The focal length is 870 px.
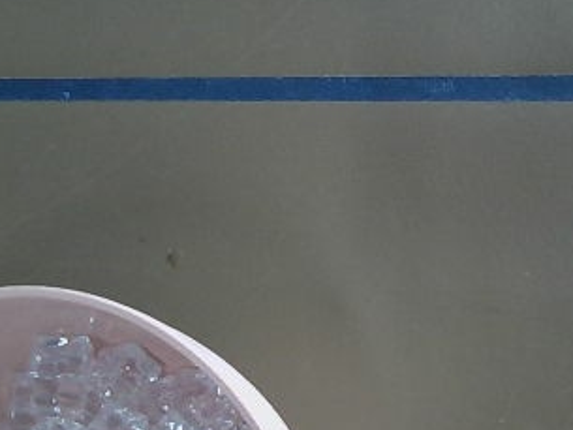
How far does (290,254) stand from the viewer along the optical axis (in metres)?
0.364

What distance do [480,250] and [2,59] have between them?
0.780 feet

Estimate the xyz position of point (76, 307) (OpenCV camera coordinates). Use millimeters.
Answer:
(-68, 30, 292)

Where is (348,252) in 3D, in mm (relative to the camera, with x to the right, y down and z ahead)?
(25, 15, 355)

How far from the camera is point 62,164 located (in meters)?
0.406

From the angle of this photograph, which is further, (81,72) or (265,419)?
(81,72)

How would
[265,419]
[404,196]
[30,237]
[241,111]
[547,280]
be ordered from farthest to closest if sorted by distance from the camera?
[30,237] > [241,111] > [404,196] > [547,280] > [265,419]

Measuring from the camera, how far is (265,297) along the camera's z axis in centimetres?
36.5

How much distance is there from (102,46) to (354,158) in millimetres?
129

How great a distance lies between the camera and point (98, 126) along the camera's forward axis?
402mm

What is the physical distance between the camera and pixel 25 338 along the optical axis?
13.06 inches

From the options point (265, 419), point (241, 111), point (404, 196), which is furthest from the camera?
point (241, 111)

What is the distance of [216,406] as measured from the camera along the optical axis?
31.8 centimetres

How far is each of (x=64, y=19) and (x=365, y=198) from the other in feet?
0.541

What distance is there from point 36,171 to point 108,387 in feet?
0.399

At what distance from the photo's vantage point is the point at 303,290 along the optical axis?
0.360 m

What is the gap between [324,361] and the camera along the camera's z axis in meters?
0.353

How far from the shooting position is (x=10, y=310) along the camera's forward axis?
12.08 inches

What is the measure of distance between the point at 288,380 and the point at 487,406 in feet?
0.271

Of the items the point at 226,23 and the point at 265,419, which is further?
the point at 226,23

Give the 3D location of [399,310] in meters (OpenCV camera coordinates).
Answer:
(0.045, 0.038, 0.345)

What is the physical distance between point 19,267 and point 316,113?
152mm

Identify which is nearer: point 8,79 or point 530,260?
point 530,260
